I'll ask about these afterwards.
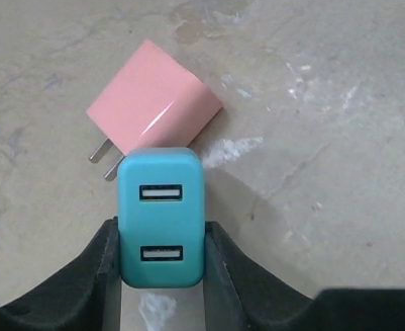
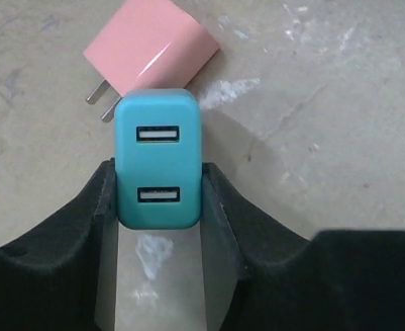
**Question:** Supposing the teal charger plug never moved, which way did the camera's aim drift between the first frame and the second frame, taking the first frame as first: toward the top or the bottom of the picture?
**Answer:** the bottom

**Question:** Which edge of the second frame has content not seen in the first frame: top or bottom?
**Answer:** bottom

